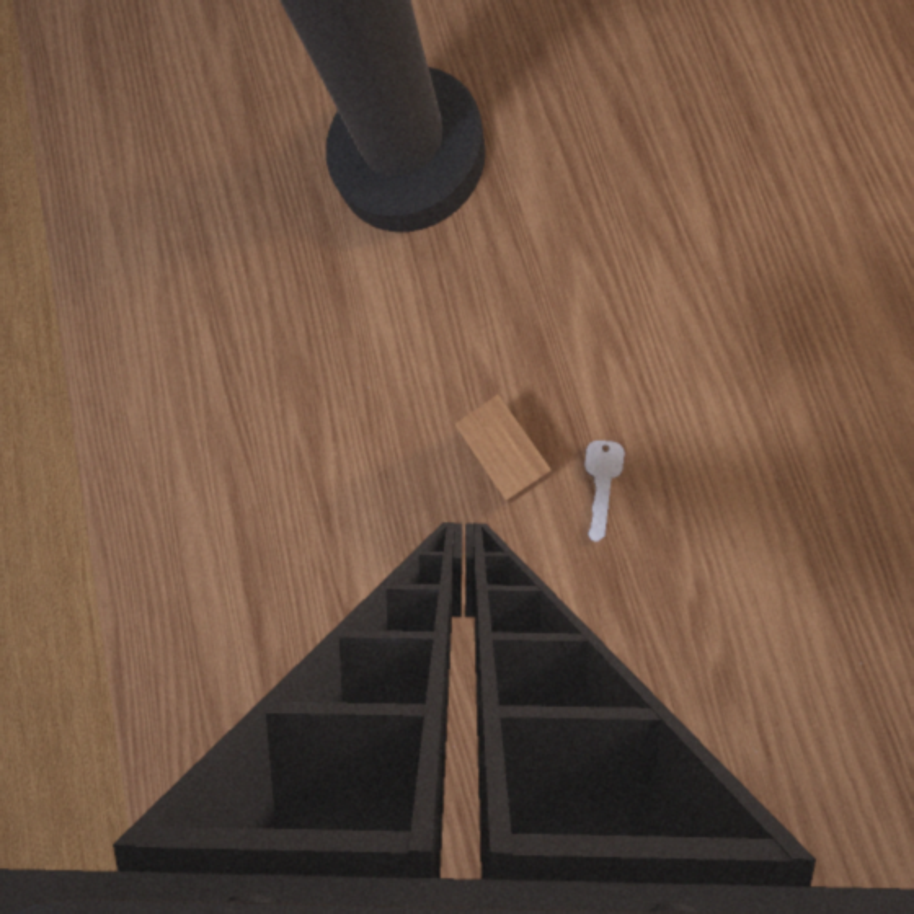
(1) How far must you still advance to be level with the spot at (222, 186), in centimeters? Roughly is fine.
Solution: 21
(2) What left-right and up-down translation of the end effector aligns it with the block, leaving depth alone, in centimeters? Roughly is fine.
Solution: 2 right and 1 up
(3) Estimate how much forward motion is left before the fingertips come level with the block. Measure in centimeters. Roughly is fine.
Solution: 9
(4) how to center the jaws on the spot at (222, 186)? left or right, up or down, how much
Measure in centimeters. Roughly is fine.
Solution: 15 left and 15 up
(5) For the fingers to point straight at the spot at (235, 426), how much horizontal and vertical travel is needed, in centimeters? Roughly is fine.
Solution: 13 left and 1 up
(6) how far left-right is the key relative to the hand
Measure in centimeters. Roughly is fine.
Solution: 7 right
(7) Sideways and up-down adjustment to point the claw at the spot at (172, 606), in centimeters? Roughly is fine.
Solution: 17 left and 9 down
